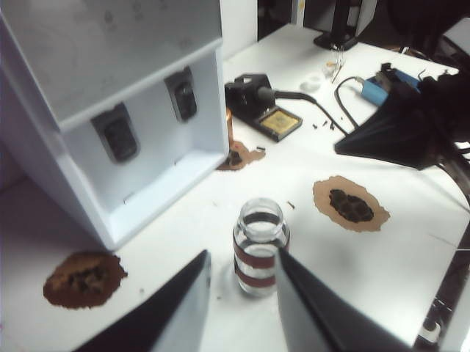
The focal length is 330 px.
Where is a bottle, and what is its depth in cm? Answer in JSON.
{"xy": [261, 231], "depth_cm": 32.4}
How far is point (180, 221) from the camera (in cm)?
48.0
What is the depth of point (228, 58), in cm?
80.5
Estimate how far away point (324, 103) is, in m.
0.662
